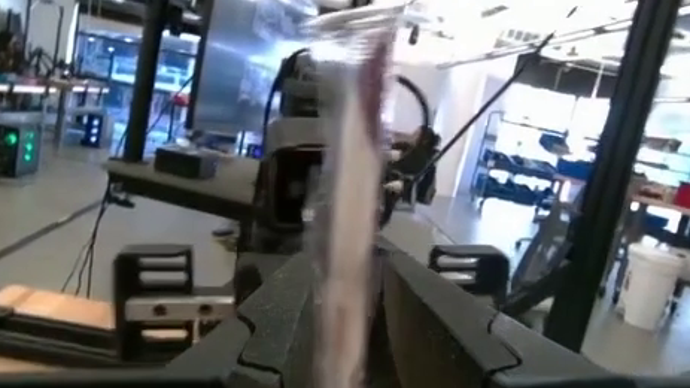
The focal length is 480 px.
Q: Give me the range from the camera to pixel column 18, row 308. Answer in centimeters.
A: 61 centimeters
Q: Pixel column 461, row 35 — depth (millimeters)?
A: 5069 millimeters
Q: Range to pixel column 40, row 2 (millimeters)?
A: 4664 millimeters
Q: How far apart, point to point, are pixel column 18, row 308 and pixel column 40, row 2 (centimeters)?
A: 533 centimeters
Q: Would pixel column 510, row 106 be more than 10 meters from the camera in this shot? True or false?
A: false
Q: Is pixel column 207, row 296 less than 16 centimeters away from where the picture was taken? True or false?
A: false
